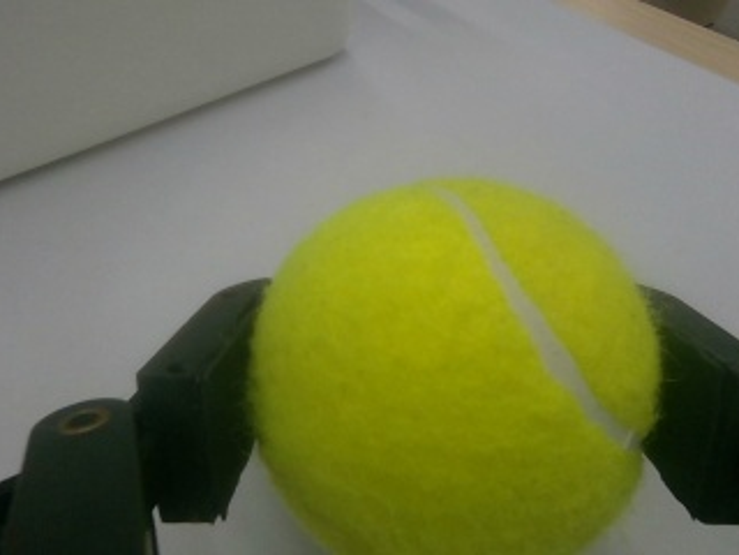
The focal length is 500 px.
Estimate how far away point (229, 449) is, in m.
0.072
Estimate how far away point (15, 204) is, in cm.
18.0
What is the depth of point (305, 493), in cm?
6.8
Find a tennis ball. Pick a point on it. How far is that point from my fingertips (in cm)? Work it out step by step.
Where the fingertips would meet: pixel (433, 306), depth ~ 11.2 cm
Tennis ball: pixel (453, 368), depth ~ 6.2 cm
Ahead = object depth - fingertip depth = 6.2 - 11.2 = -5.0 cm
Right of the fingertips ~ -0.2 cm
Down from the fingertips ~ 0.5 cm
Total distance = sqrt(ahead**2 + right**2 + down**2) = sqrt((-5.0)**2 + (-0.2)**2 + 0.5**2) = 5.0 cm
